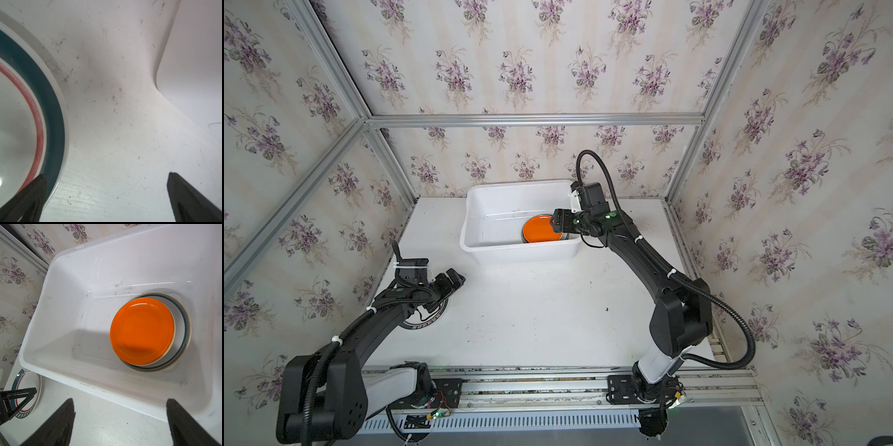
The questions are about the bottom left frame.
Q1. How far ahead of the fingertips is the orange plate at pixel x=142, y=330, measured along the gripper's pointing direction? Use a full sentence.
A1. In the gripper's forward direction, the gap from the tips to the orange plate at pixel x=142, y=330 measures 20.6 centimetres.

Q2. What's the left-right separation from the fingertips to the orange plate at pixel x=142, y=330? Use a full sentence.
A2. Laterally, the orange plate at pixel x=142, y=330 lies away from the gripper tips by 5.5 centimetres to the right.

